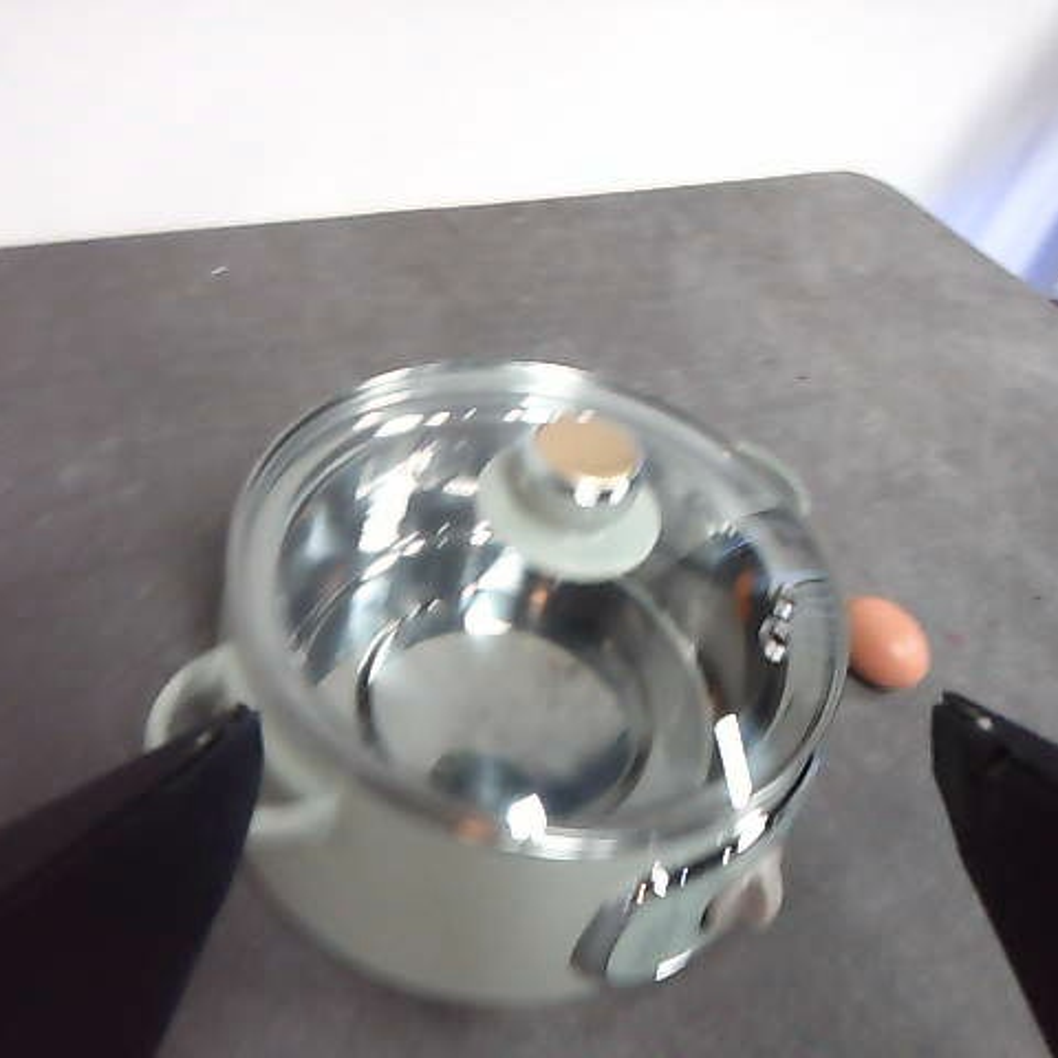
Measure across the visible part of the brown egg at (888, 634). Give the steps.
Physical span ≈ 4.9 cm
Opposite edges: (886, 601), (892, 689)
Span in the image = √((892 - 886)² + (689 - 601)²) = 88 px
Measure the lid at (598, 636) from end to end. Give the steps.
Physical span ≈ 23.3 cm
Opposite edges: (252, 478), (817, 737)
Span in the image = √((817 - 252)² + (737 - 478)²) = 622 px
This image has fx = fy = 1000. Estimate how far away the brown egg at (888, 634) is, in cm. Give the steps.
Depth = focal length · physical span / span in the image = 1000 · 4.9 / 88 = 55.7 cm
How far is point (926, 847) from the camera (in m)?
0.505
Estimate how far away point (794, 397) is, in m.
0.766
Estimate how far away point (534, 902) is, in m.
0.322
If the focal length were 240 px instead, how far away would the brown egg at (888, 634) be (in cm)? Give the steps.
Depth = focal length · physical span / span in the image = 240 · 4.9 / 88 = 13.4 cm
